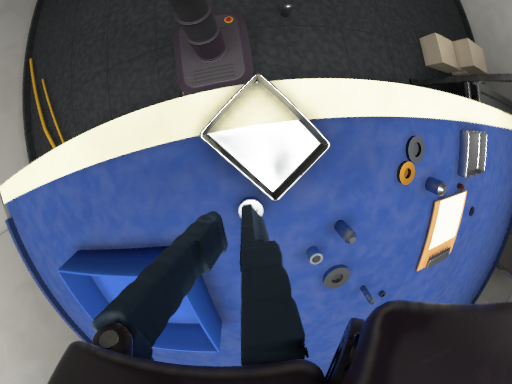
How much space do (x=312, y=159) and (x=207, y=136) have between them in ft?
0.565

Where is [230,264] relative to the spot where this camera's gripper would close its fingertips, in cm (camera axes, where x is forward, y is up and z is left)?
(19.9, -12.1, 4.1)

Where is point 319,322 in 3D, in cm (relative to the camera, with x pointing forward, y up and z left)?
(48.1, -38.8, -18.9)

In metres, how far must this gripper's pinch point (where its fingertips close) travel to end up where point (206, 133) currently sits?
0.179

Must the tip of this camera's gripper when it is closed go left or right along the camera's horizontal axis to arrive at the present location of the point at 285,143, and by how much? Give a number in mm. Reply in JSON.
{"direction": "right", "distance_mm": 60}

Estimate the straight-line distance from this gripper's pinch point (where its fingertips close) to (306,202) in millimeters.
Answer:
194

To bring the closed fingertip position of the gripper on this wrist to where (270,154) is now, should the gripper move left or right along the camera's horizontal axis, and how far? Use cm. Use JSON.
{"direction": "right", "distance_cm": 3.6}

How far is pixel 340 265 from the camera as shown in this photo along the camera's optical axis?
1.326 feet

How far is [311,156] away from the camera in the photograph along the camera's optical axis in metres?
0.318

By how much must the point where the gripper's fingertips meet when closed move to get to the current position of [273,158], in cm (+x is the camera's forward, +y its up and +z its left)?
(13.2, 8.4, -4.1)

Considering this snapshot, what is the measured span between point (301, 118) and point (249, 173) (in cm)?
12.3

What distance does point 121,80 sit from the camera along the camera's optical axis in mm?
1015

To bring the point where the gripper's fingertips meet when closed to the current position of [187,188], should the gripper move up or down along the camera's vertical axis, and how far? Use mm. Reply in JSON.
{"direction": "up", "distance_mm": 35}

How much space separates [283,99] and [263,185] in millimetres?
144

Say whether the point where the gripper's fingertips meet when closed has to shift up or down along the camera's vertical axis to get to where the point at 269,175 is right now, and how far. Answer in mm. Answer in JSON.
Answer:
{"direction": "up", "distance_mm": 57}

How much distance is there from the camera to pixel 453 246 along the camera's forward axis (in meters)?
0.448

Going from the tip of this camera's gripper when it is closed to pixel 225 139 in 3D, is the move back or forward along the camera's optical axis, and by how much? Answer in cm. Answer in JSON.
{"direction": "forward", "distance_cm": 11.8}

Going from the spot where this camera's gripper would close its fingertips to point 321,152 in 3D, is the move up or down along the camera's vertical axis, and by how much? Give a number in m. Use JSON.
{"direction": "up", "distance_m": 0.091}

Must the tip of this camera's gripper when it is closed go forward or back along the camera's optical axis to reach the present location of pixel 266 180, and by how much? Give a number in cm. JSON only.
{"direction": "forward", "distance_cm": 14.3}

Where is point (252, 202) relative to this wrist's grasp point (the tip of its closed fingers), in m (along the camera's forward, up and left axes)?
(0.139, 0.012, -0.006)
